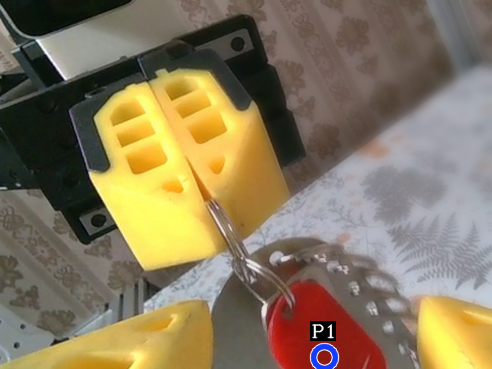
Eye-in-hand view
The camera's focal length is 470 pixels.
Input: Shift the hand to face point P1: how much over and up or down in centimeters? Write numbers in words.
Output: Right: zero centimetres, down: three centimetres.
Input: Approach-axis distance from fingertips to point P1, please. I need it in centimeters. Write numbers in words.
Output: Two centimetres.
